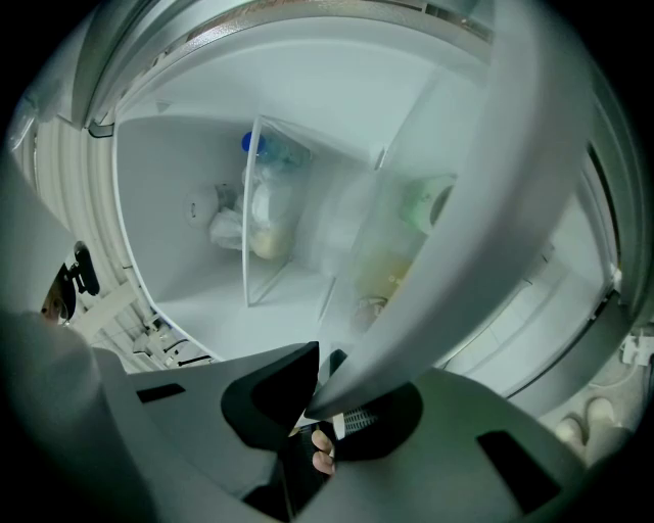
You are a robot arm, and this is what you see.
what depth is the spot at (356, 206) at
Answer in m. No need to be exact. 0.47 m
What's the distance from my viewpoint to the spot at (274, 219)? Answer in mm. 365 mm
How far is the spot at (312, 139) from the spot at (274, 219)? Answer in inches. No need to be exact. 8 in
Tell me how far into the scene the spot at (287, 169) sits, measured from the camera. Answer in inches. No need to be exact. 13 in
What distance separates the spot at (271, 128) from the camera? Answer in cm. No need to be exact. 21 cm
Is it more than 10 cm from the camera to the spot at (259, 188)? yes
